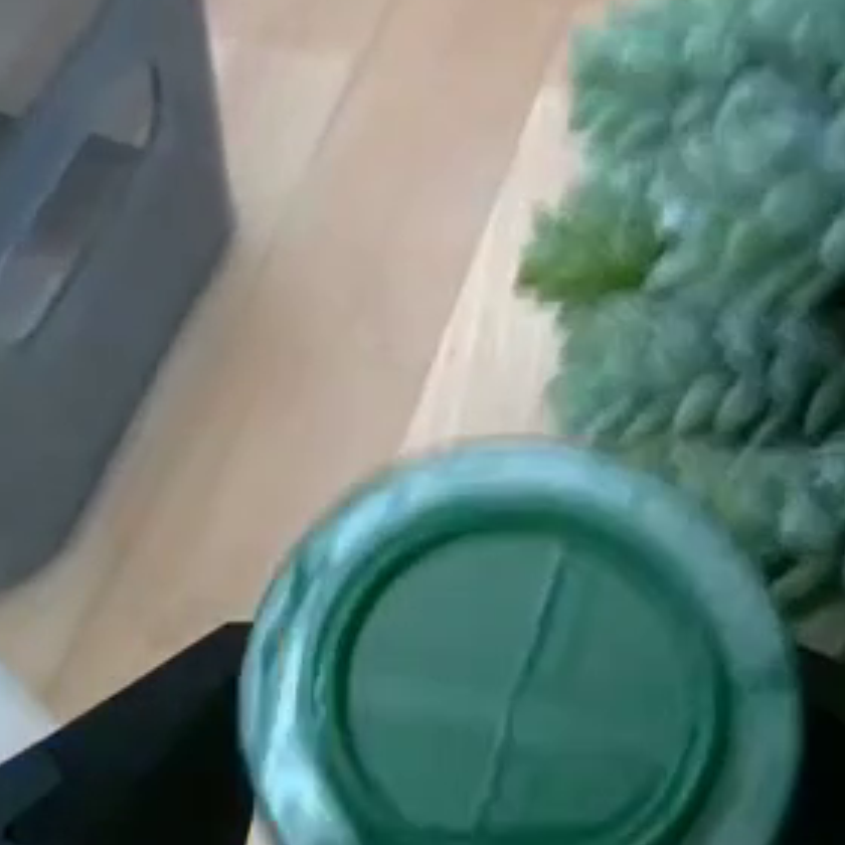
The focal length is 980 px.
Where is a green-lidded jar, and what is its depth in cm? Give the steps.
Location: (517, 707)
Edges: (251, 630), (789, 801)
Size in the image = √((789 − 251)² + (801 − 630)²) = 565 px
Physical size ≈ 4.4 cm
Distance = focal length × physical size / size in the image = 980 × 4.4 / 565 = 7.6 cm
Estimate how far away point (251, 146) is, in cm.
24.7
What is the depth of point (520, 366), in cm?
21.5
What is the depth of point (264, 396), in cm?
21.6
